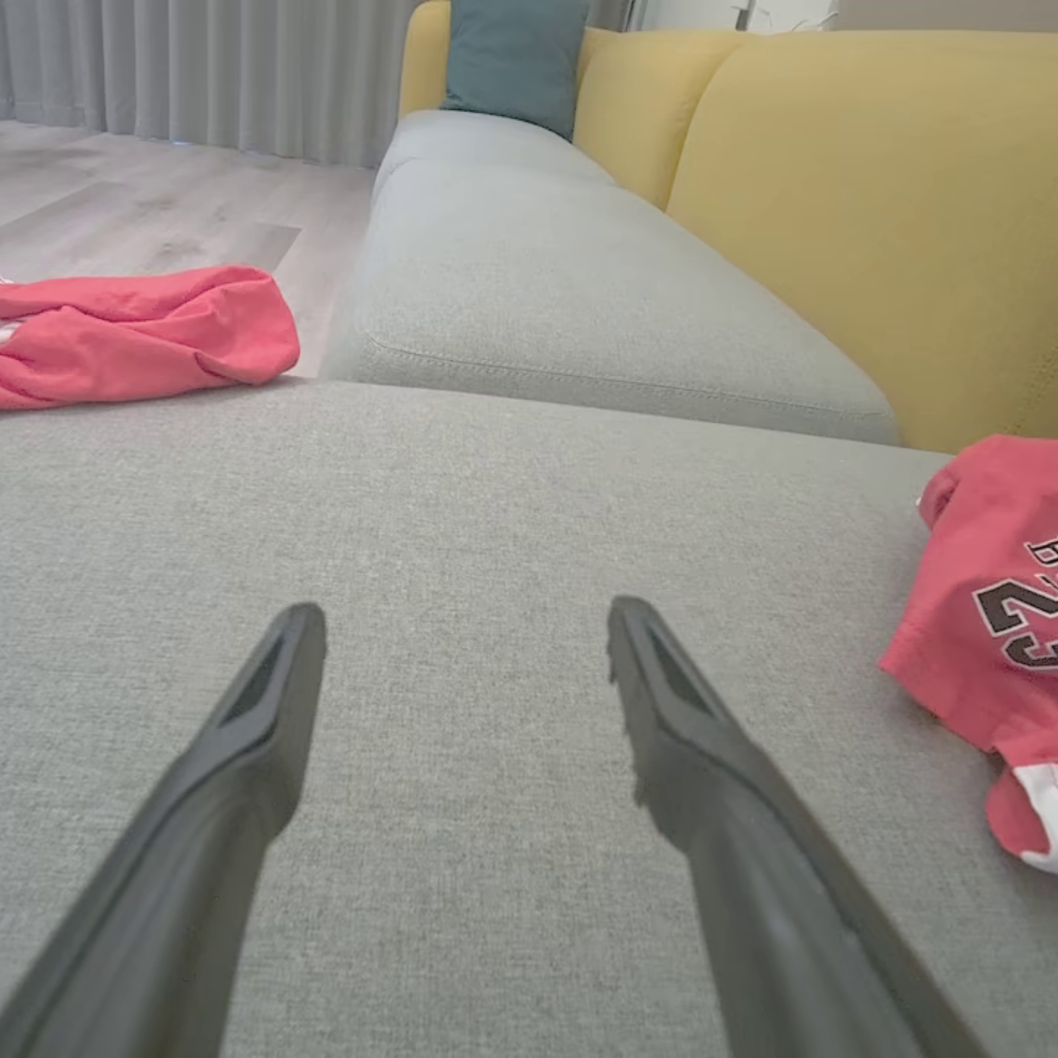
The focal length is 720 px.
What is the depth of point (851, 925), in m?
0.057
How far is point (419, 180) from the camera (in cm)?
121.3
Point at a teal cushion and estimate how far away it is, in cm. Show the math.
Position in the image: (492, 46)
Edge pixels: (449, 52), (576, 69)
Span in pixels = √((576 − 449)² + (69 − 52)²) = 128 px
Physical span ≈ 43.2 cm
Depth = focal length × physical span ÷ span in pixels = 720 × 43.2 ÷ 128 = 243.0 cm
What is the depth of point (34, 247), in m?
1.748
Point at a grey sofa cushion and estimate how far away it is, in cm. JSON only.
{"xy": [538, 291], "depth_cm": 70.7}
